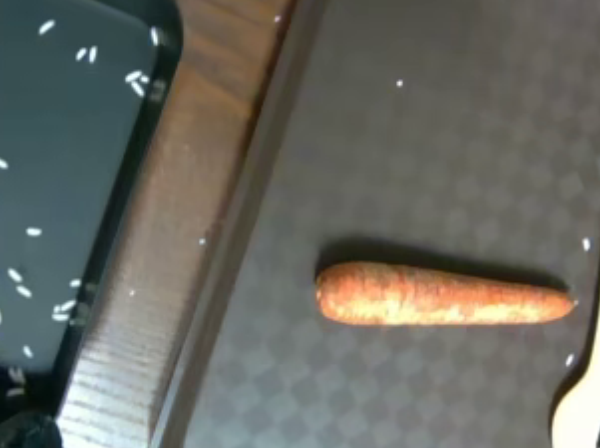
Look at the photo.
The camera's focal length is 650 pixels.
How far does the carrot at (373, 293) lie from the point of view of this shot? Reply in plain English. The depth of the carrot at (373, 293) is 11 inches.
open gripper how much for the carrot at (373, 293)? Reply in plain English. The carrot at (373, 293) measures 1 inch across.
